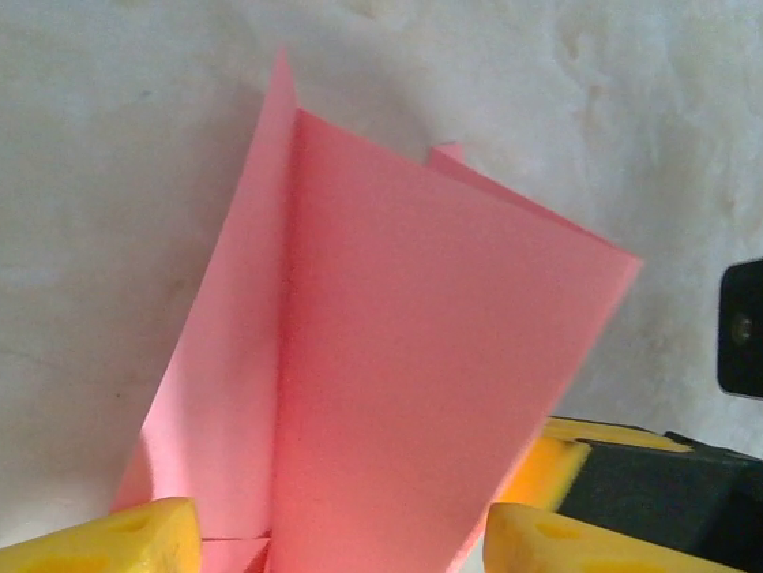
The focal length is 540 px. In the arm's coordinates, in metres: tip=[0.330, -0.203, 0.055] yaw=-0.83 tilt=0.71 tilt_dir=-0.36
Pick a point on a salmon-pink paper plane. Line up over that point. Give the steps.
Salmon-pink paper plane: pixel (394, 319)
Where the gripper would land: (241, 459)
Error right in the image ≈ 0.020 m
Error up in the image ≈ 0.035 m
Image right, in the arm's axes = (cos(yaw), sin(yaw)) = (cos(-0.83), sin(-0.83)) = (0.675, -0.738)
Image up, in the arm's axes = (-sin(yaw), cos(yaw)) = (0.738, 0.675)
Move = error right × image right + error up × image up = 0.020 × (0.675, -0.738) + 0.035 × (0.738, 0.675) = (0.039, 0.009) m
New position = tip + move = (0.330, -0.203) + (0.039, 0.009) = (0.369, -0.194) m
Distance to move = √(0.039² + 0.009²) = 0.040 m
Lined up to begin with (within 0.02 m)? 0.040 ≥ 0.02, so no
